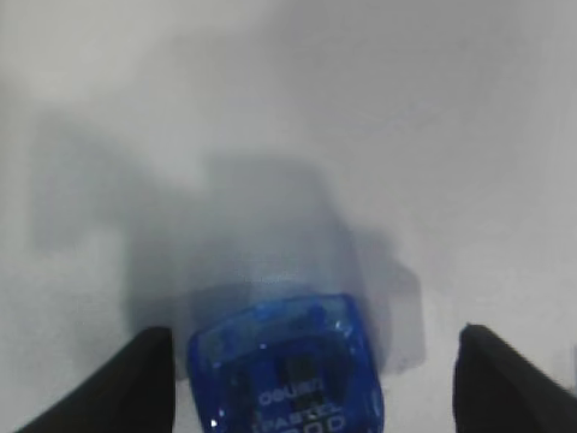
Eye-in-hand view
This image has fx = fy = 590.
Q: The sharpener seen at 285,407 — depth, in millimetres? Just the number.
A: 112
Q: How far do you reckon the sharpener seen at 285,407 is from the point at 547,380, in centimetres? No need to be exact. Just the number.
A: 5
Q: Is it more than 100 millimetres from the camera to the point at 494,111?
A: Yes
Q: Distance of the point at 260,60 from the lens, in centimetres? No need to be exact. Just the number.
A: 12
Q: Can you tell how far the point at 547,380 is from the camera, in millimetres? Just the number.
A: 94
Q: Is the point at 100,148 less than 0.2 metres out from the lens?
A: Yes
